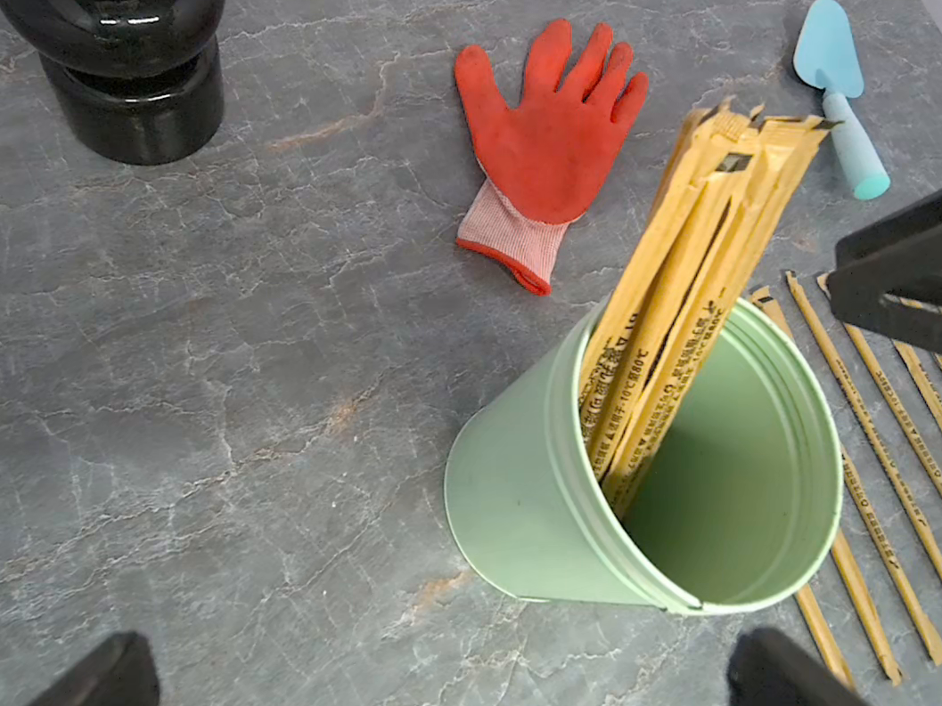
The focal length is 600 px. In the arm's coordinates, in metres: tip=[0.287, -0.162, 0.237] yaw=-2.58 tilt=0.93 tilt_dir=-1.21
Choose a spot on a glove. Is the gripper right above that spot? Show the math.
Glove: at (545, 146)
Going straight down, the gripper lands at: (315, 638)
Error right in the picture ≈ 0.136 m
Error up in the picture ≈ 0.289 m
Picture right, in the arm's axes = (cos(yaw), sin(yaw)) = (cos(-2.58), sin(-2.58)) = (-0.846, -0.533)
Picture up, in the arm's axes = (-sin(yaw), cos(yaw)) = (0.533, -0.846)
Move = error right × picture right + error up × picture up = 0.136 × (-0.846, -0.533) + 0.289 × (0.533, -0.846) = (0.039, -0.317) m
New position = tip + move = (0.287, -0.162) + (0.039, -0.317) = (0.326, -0.479) m
Distance to move = √(0.039² + (-0.317)²) = 0.319 m
Lined up (within 0.02 m)? 0.319 ≥ 0.02, so no
